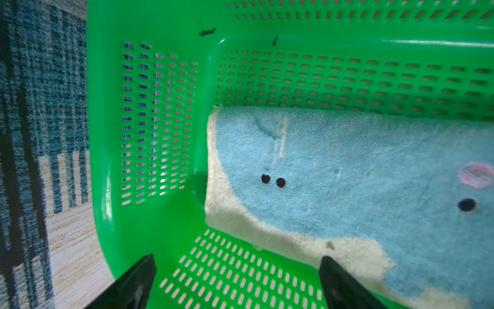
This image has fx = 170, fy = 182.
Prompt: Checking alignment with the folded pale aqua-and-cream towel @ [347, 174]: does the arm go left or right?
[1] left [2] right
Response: 2

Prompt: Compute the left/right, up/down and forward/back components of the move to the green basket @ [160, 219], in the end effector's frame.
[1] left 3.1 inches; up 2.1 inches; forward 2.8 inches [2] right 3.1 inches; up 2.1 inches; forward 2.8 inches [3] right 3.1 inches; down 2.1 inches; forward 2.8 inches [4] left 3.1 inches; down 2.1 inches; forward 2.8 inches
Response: 4

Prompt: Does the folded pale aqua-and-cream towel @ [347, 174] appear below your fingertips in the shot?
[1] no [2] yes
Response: 1

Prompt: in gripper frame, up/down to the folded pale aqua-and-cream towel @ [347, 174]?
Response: up 0.5 inches

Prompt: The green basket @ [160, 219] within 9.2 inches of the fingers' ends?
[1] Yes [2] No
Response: 1

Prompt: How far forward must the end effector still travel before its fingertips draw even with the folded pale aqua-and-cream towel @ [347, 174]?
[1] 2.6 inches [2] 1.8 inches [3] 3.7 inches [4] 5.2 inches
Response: 2

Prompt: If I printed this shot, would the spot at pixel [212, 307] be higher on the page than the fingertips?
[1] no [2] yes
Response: 1

